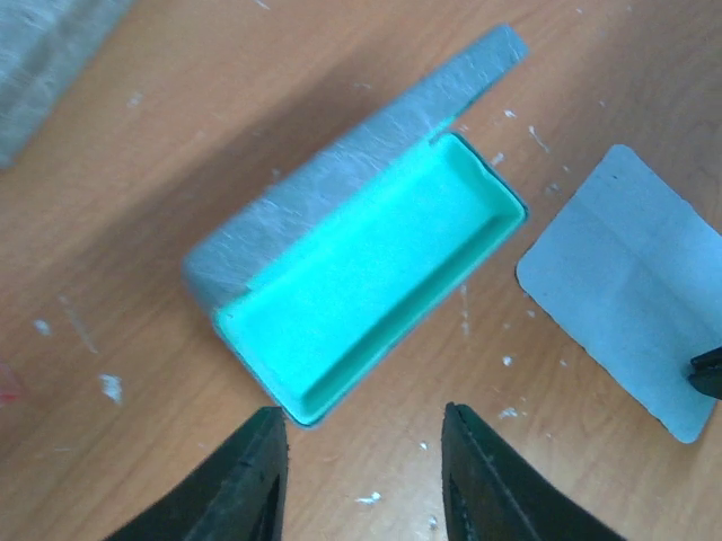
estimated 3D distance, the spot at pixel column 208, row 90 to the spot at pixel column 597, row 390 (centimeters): 26.1
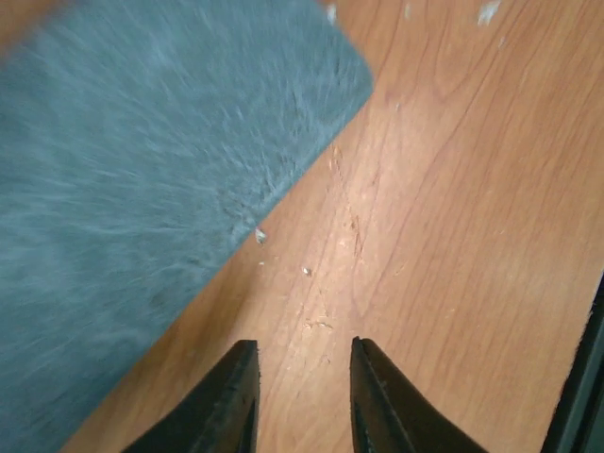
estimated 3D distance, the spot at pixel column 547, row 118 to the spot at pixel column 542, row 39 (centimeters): 3.6
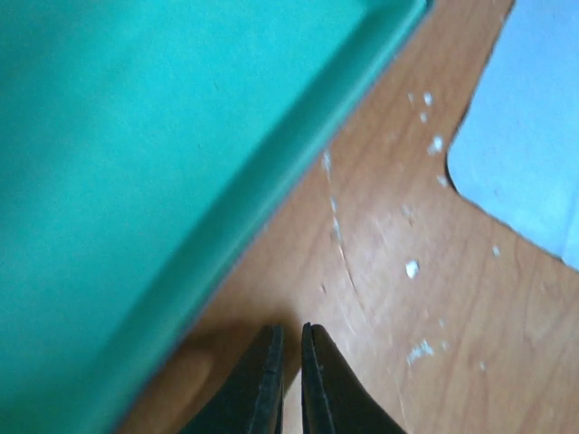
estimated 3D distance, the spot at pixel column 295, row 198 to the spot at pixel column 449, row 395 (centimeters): 8.1
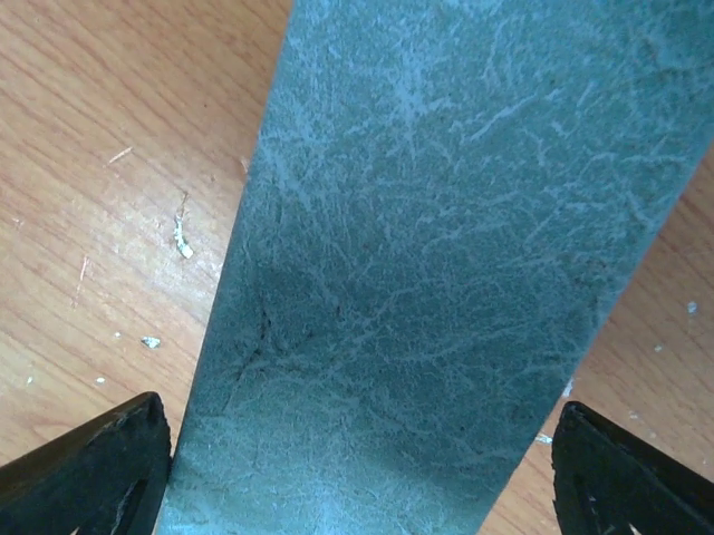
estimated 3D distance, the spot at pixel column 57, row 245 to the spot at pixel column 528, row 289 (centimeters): 11.4
